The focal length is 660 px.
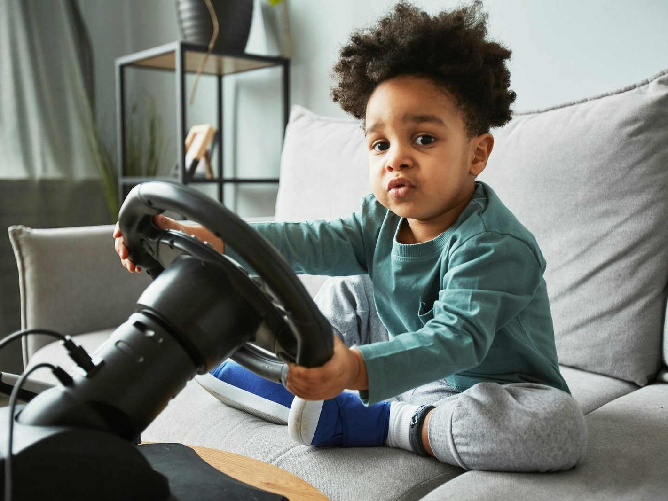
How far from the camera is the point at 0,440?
529mm

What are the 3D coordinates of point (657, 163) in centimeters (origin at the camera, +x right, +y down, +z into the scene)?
(57, -15, 116)

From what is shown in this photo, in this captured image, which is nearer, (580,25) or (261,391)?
(261,391)

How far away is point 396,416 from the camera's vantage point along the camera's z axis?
91 centimetres

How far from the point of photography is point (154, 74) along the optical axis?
115 inches

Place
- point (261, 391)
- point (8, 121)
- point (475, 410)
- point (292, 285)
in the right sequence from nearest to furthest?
point (292, 285) → point (475, 410) → point (261, 391) → point (8, 121)

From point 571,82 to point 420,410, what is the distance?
110 cm

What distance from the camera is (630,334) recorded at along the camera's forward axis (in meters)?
1.17

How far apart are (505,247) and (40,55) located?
2.28 m

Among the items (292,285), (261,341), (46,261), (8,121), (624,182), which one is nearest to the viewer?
(292,285)

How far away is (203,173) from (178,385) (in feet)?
6.43

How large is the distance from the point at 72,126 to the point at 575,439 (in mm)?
2449

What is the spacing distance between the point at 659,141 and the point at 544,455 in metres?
0.66

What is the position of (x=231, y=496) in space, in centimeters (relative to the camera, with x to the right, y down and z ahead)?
(-10, 24, 63)

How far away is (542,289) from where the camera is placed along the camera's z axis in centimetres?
101

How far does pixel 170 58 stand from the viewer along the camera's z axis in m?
2.39

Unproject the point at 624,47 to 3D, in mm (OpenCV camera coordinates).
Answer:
(686, -480, 1550)

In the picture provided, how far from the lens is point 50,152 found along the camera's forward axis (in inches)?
103

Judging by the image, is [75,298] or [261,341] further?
[75,298]

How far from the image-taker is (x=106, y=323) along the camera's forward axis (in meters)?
1.60

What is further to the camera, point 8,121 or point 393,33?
point 8,121

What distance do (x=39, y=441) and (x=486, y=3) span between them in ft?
5.44

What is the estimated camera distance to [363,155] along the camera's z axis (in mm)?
1582
